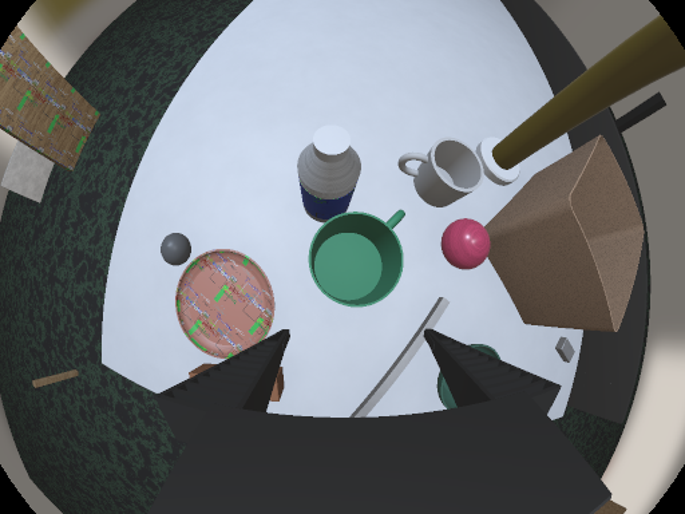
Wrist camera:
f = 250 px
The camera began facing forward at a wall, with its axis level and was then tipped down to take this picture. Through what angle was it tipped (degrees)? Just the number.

80

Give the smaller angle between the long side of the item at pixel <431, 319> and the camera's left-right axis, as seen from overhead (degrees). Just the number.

53

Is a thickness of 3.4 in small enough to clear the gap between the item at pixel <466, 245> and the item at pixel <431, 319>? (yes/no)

No.

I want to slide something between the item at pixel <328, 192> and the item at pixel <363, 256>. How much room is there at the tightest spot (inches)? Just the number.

0.5

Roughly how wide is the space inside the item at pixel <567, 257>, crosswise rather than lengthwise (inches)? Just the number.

7.2

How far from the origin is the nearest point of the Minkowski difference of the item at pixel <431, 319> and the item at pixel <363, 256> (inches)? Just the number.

3.1

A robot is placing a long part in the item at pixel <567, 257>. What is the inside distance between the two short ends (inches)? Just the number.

9.5

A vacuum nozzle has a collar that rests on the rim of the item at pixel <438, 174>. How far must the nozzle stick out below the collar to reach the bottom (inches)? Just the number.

2.6

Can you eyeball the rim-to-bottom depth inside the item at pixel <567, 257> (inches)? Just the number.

6.8

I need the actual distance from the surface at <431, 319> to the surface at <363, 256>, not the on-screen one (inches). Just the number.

4.7

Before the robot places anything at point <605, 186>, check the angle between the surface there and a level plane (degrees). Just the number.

90

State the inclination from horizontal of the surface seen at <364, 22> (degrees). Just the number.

0

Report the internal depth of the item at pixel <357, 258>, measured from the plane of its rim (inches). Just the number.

2.8

